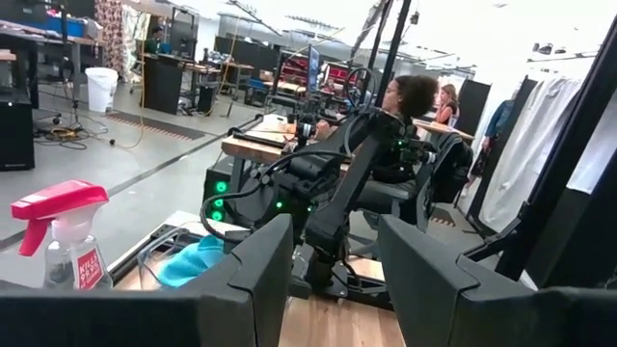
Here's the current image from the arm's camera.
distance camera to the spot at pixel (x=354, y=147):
22 in
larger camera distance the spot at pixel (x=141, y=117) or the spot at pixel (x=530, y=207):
The spot at pixel (x=141, y=117)
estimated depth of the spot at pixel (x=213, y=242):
22 in
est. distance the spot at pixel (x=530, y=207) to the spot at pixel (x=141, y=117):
220 in
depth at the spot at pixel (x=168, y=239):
27 in
